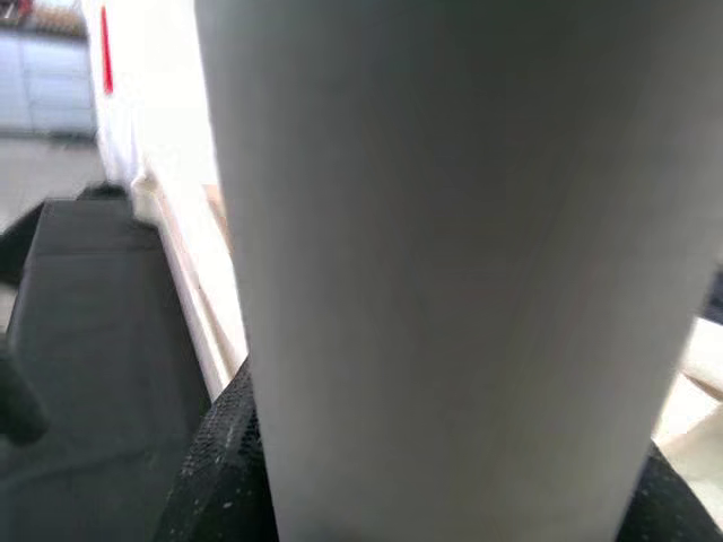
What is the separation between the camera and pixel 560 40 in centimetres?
3.7

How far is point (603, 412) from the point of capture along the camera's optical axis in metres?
0.052

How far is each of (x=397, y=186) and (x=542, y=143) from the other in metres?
0.013

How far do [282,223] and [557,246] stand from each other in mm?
27

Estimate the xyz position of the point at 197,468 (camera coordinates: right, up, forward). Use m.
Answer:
(-0.022, -0.027, 0.061)

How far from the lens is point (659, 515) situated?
0.208 feet

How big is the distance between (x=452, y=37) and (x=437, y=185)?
12 mm

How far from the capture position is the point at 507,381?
0.048 metres

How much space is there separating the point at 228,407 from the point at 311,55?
0.170 ft

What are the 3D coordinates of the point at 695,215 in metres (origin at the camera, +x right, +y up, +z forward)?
(0.032, 0.005, 0.044)

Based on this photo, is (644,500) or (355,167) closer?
(355,167)

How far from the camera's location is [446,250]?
4.4 centimetres

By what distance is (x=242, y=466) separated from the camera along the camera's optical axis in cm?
6.2

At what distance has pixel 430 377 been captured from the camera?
0.049m

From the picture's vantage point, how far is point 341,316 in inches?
1.92

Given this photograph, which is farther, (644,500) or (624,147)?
(644,500)

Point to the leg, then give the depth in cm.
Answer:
[452,259], 4.4 cm
